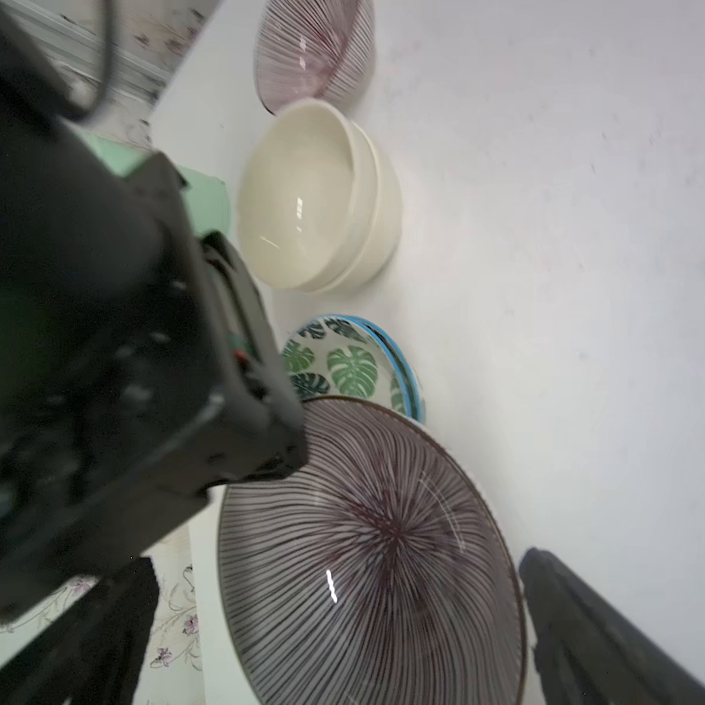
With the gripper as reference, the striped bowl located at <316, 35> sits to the left.
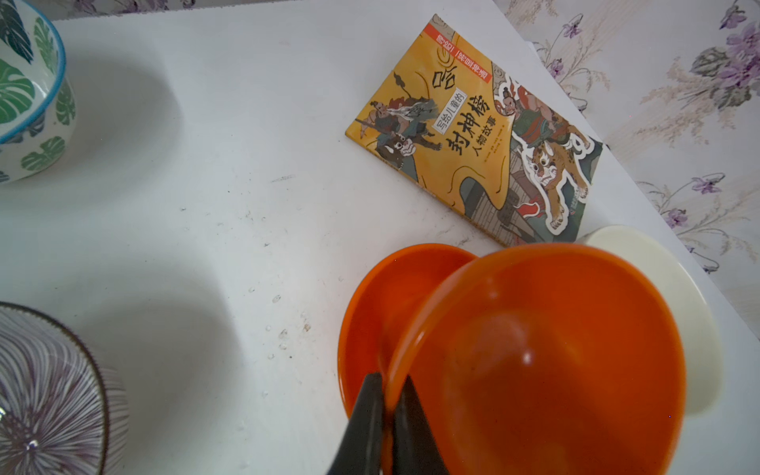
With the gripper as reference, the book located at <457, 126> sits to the right.
